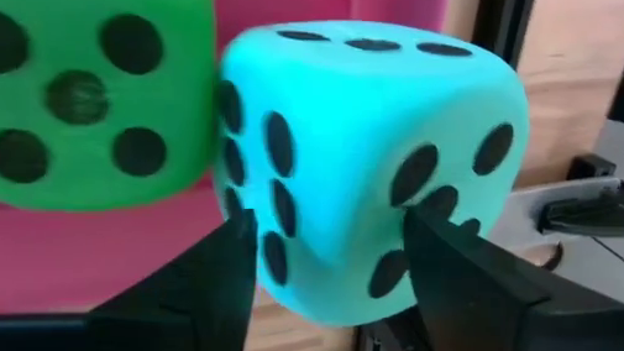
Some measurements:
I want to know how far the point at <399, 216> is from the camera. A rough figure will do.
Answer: ~11 cm.
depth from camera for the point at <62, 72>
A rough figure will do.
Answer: ~11 cm.
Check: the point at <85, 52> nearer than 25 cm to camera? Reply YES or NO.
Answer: YES.
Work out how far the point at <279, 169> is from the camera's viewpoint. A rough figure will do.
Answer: ~11 cm.
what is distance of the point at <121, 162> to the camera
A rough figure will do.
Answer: ~13 cm.
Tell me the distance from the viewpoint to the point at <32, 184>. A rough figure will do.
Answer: ~12 cm.
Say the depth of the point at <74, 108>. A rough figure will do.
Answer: ~11 cm.
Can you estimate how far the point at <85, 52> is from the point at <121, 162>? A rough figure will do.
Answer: ~3 cm.
